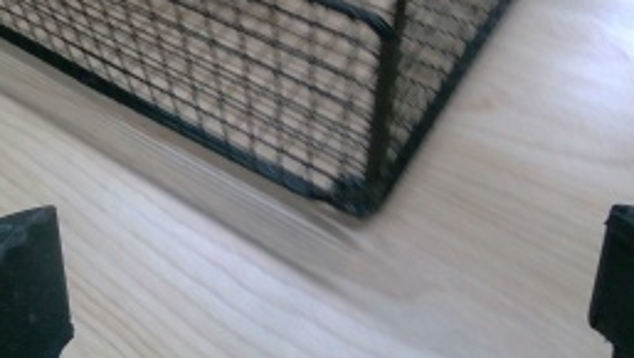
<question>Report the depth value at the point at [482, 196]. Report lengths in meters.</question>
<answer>Approximately 0.228 meters.</answer>
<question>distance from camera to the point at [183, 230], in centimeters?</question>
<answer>21.9 centimeters.</answer>
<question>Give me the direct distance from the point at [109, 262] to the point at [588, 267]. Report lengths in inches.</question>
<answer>Approximately 7.4 inches.</answer>
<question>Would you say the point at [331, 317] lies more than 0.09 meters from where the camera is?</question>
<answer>yes</answer>
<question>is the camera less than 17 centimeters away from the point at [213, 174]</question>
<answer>no</answer>
